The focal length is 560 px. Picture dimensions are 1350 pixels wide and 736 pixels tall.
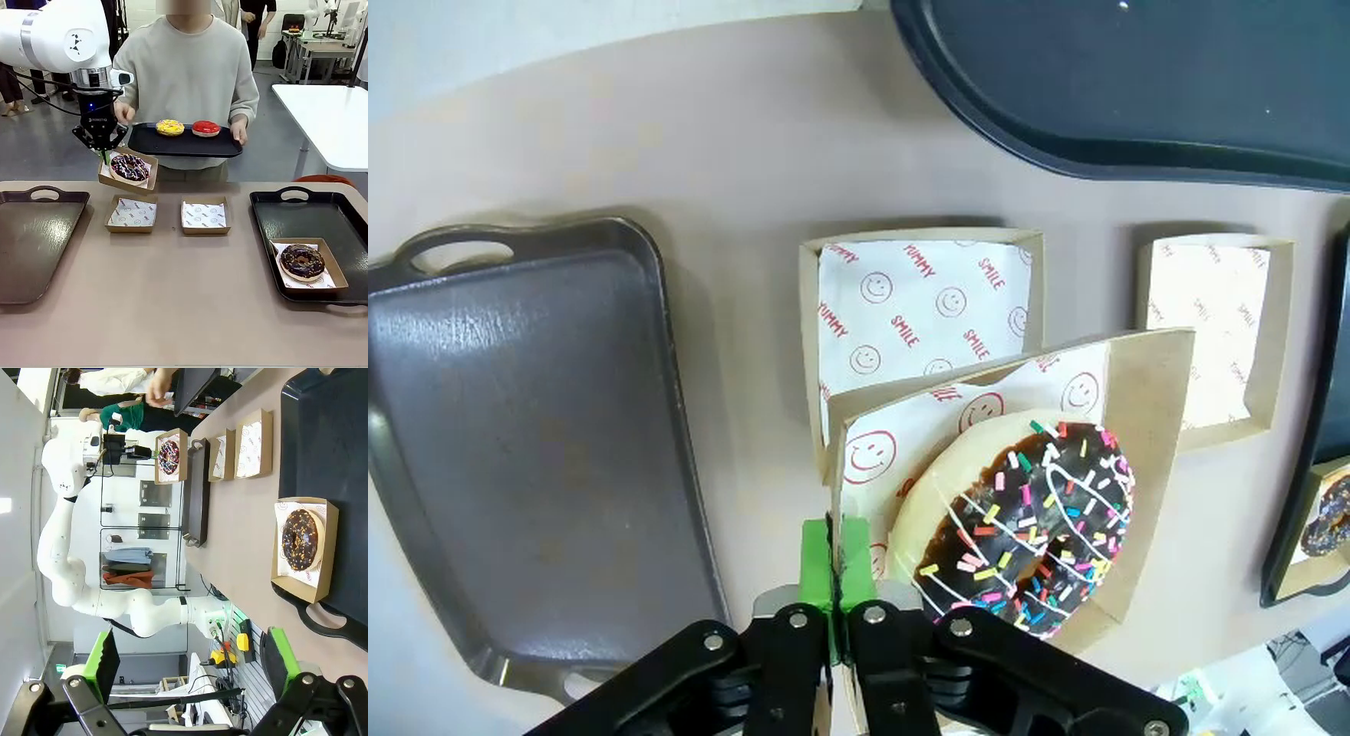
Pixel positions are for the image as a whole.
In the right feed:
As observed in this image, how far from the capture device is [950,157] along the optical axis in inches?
11.40

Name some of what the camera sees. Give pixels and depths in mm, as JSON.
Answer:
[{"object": "stiff kraft-card box", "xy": [1144, 402], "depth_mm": 175}]

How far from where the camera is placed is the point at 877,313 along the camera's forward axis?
317 millimetres

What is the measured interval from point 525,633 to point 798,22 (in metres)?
0.510

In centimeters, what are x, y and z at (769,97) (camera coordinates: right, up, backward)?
(-4.8, 15.1, -27.3)

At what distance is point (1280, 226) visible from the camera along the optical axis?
0.312m

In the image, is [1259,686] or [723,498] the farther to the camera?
[1259,686]

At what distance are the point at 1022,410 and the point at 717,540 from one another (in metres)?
0.272

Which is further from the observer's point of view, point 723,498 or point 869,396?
point 723,498

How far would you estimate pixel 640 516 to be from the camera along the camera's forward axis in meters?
0.350

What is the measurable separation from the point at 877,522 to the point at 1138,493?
0.352ft

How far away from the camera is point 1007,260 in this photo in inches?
12.10

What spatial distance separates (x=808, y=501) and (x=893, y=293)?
5.77 inches

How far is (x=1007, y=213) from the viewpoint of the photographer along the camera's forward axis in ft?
0.991

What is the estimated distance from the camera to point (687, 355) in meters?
0.320

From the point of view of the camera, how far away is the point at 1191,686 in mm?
645

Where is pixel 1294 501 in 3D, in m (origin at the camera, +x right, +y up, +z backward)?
(0.388, -0.113, -0.376)
